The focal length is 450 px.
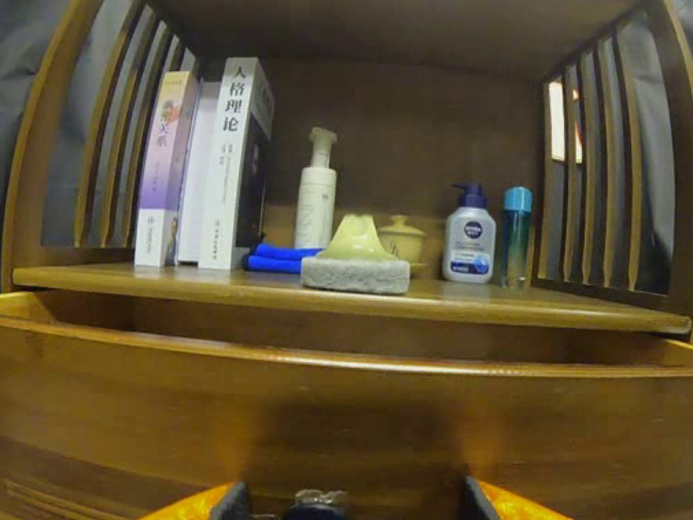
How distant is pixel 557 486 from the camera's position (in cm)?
13.2

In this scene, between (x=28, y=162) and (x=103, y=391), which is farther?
(x=28, y=162)

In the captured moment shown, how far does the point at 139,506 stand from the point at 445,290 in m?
0.317

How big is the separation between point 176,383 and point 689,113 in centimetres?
40.9

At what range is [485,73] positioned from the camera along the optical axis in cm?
61.8

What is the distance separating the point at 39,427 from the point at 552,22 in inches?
24.38

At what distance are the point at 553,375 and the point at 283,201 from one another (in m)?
0.535

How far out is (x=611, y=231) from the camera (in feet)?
1.345

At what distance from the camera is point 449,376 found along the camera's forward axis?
0.439 ft

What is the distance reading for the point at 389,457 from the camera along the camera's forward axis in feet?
0.440

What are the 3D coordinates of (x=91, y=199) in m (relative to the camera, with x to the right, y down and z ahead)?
(-0.251, -0.076, 0.392)

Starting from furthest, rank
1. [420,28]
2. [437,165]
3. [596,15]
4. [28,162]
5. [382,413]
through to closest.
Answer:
[437,165] → [420,28] → [596,15] → [28,162] → [382,413]

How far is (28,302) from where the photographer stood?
11.05 inches

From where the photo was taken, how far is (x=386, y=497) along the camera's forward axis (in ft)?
0.439

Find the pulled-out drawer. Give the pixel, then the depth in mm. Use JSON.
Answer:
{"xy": [54, 419], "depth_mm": 139}

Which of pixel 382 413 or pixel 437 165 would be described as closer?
pixel 382 413

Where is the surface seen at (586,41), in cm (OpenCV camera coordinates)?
(29.5, -33.3, 45.0)

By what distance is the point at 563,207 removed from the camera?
527 millimetres
